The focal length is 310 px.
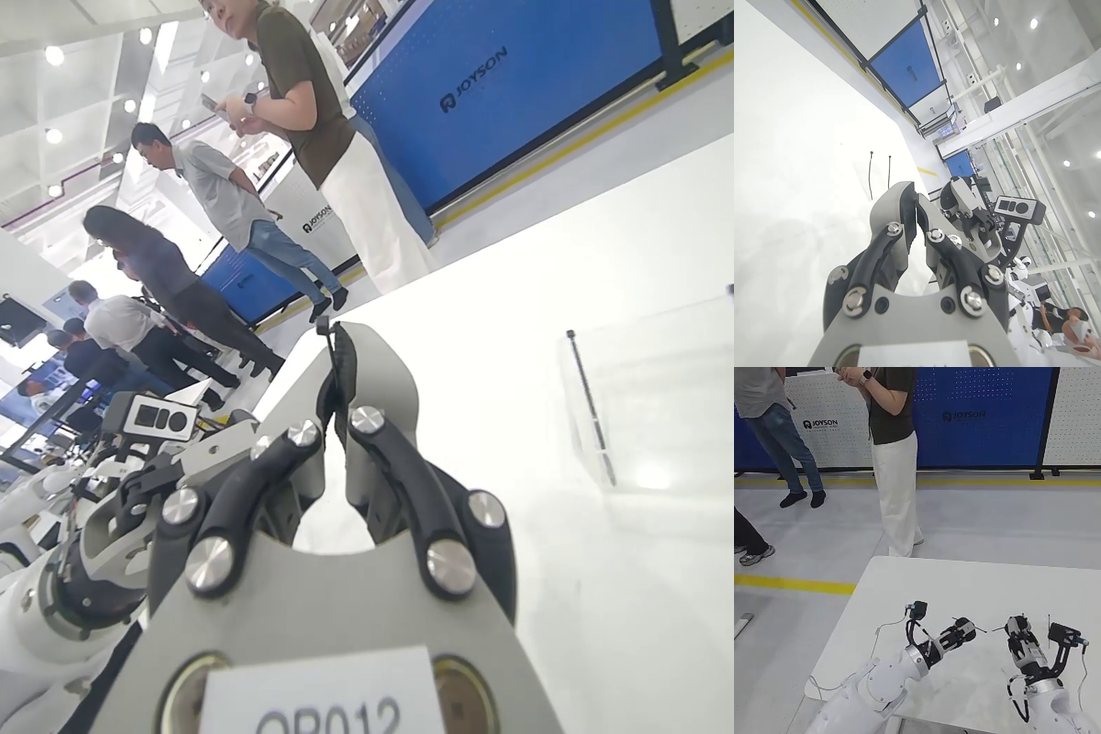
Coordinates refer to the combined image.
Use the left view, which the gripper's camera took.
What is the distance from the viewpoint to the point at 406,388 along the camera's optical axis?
0.10 metres

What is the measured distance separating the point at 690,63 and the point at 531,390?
2.29 m

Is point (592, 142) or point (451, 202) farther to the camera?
point (451, 202)

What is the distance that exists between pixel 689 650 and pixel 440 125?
2.34 metres

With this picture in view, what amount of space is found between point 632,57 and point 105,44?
4.75m

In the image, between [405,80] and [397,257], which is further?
[405,80]

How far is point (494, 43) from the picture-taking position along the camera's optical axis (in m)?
1.47

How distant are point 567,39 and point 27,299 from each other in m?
4.44

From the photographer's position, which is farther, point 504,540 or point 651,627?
point 651,627

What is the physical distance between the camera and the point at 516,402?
27.2 cm

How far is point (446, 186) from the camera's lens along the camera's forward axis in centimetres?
207.8

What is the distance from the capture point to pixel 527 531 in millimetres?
213

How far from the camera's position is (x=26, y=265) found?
2764mm

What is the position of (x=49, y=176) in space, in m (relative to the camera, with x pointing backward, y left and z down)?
(-3.512, 3.865, -2.337)

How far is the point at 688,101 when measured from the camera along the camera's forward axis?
4.224ft

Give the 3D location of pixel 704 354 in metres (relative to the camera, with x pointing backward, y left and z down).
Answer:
(-0.203, -0.216, -0.009)

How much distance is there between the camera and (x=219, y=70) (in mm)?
3934
